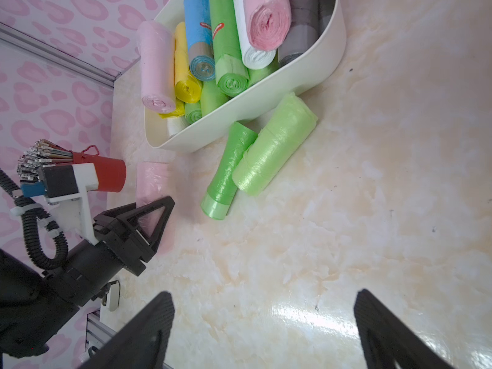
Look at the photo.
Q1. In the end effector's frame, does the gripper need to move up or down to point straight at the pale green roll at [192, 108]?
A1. Move up.

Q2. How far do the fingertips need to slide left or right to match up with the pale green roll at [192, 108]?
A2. 4.9in left.

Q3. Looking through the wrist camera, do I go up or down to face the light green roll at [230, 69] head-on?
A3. Shift up.

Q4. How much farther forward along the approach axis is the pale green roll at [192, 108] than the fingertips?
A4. 12.8in ahead.

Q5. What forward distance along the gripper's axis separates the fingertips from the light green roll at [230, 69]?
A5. 9.5in more.

